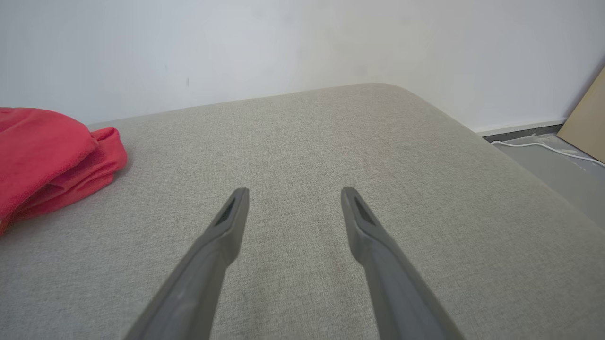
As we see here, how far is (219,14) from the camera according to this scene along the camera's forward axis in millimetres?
442

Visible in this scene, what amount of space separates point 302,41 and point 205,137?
1.124 ft

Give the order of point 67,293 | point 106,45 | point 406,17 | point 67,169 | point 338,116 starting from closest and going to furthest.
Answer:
point 67,293
point 67,169
point 338,116
point 106,45
point 406,17

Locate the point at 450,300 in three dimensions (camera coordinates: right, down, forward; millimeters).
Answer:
(96, 85, 145)

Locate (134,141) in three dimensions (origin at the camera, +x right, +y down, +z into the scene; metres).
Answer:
(-0.210, -0.034, 0.289)

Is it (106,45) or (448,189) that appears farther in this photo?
(106,45)

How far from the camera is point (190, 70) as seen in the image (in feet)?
1.607

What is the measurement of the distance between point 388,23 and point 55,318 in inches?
26.42

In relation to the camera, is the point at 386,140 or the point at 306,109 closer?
the point at 386,140

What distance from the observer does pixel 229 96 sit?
540mm

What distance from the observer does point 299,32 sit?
0.490 metres

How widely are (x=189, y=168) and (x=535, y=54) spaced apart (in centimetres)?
96.4

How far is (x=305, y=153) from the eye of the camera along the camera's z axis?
0.256 m

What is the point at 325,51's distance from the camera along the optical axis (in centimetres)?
52.5

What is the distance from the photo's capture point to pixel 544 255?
165 mm

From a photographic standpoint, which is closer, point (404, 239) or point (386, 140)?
point (404, 239)

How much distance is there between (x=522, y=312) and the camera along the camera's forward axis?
137mm

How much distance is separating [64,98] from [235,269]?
1.924 ft

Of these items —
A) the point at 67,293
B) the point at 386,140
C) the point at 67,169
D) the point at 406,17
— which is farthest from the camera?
the point at 406,17

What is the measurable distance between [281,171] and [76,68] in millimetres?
515

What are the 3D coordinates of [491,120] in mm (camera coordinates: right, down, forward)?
(647, -165, 765)

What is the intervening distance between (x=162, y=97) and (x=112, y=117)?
122mm

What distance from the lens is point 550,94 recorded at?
2.469 feet
